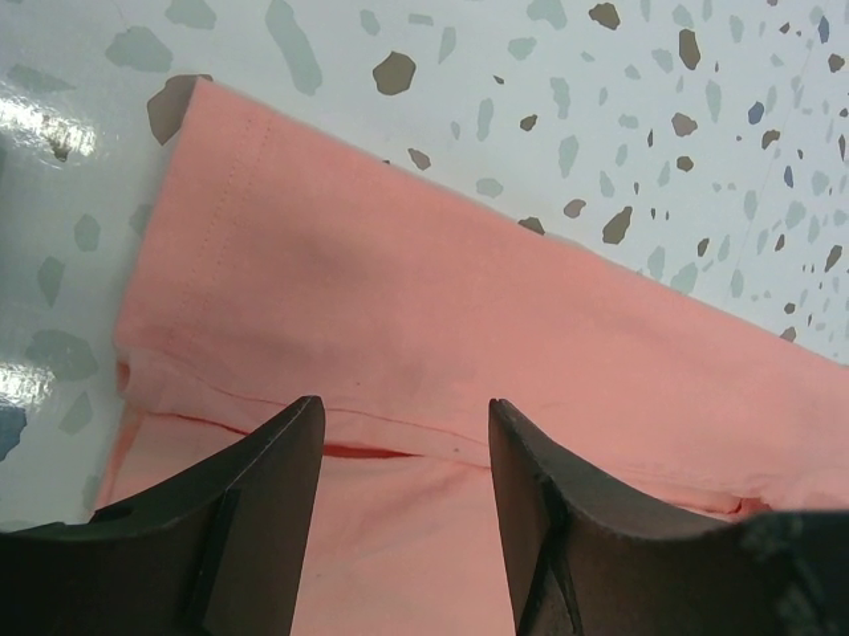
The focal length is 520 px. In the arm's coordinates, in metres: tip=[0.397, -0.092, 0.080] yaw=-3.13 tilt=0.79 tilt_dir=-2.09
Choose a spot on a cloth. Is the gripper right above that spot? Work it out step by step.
Cloth: at (425, 292)
Spot straight below the gripper: (332, 355)
Offset right in the picture ≈ 0.042 m
Offset up in the picture ≈ 0.024 m
Picture right, in the arm's axes = (cos(yaw), sin(yaw)) = (cos(-3.13), sin(-3.13)) = (-1.000, -0.012)
Picture up, in the arm's axes = (-sin(yaw), cos(yaw)) = (0.012, -1.000)
Move = offset right × picture right + offset up × picture up = 0.042 × (-1.000, -0.012) + 0.024 × (0.012, -1.000) = (-0.042, -0.025) m
New position = tip + move = (0.397, -0.092) + (-0.042, -0.025) = (0.355, -0.117) m
Distance to move = √((-0.042)² + (-0.025)²) = 0.049 m
Lined up (within 0.02 m)? 0.049 ≥ 0.02, so no
